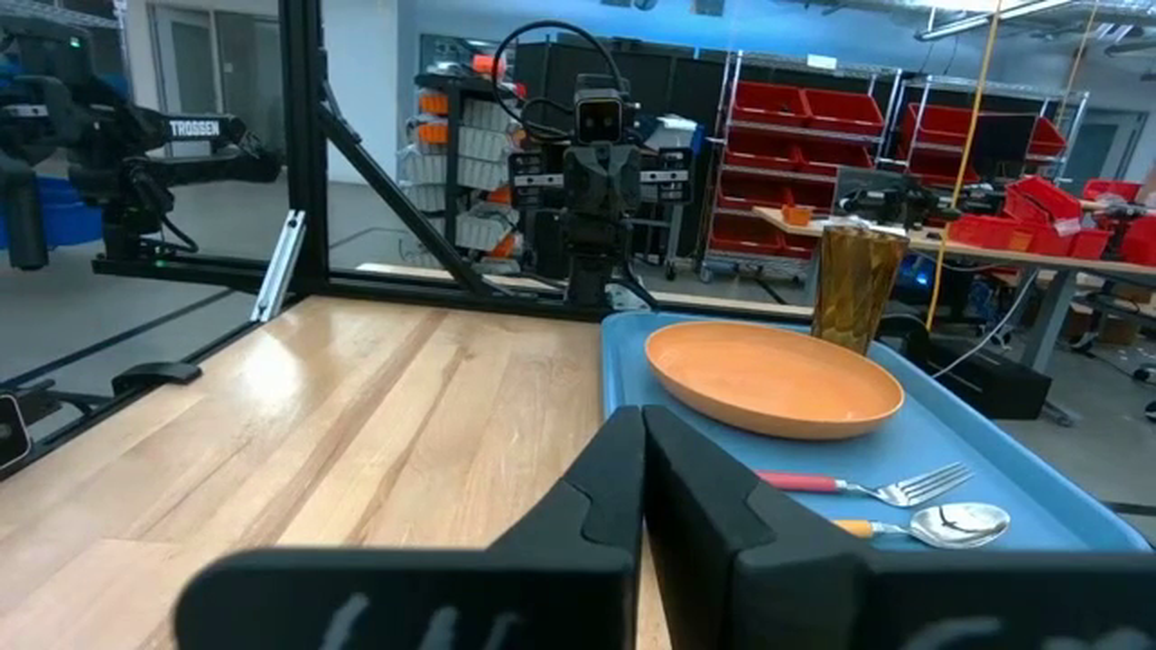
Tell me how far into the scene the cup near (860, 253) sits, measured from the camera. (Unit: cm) 62.2 centimeters
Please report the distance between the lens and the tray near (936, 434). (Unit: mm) 536 millimeters
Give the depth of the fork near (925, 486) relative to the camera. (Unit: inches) 17.8 inches
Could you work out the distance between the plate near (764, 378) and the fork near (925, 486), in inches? 7.6 inches
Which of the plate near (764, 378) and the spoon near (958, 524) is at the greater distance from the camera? the plate
